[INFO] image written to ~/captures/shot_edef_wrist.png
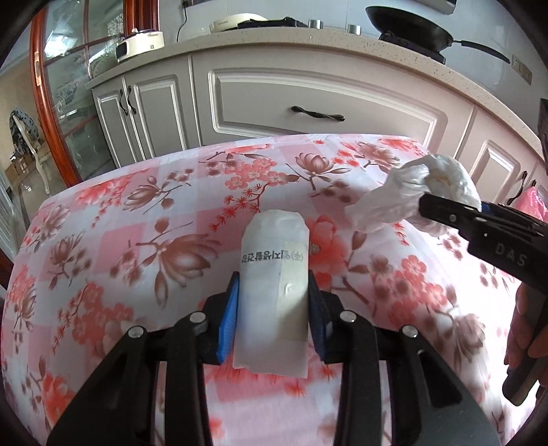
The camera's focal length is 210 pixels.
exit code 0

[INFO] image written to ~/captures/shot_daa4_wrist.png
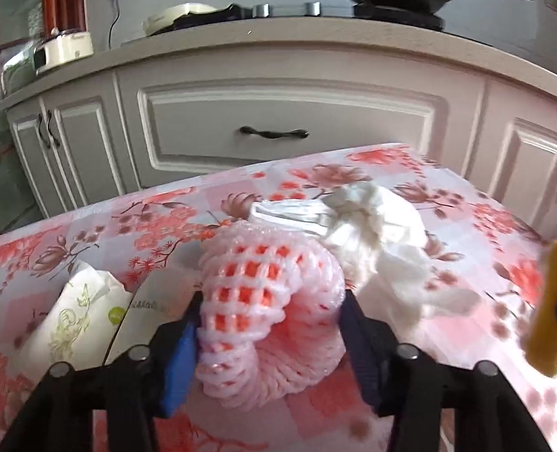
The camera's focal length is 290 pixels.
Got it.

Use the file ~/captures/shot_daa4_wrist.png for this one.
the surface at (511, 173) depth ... 0.409 m
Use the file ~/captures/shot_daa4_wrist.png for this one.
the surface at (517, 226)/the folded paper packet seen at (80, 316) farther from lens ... The surface at (517, 226)
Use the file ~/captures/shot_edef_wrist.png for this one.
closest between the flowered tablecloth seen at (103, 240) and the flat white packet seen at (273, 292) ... The flat white packet
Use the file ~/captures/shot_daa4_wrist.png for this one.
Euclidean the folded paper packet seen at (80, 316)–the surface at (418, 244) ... 0.229 m
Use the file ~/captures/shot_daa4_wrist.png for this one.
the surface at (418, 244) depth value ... 0.182 m
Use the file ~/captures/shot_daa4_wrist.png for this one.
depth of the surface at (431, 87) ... 0.381 m
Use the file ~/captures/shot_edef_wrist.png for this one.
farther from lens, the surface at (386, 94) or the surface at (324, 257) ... The surface at (386, 94)
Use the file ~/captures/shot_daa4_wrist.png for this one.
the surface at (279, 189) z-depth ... 0.322 m
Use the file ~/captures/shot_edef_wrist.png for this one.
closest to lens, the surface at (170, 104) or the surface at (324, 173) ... The surface at (324, 173)
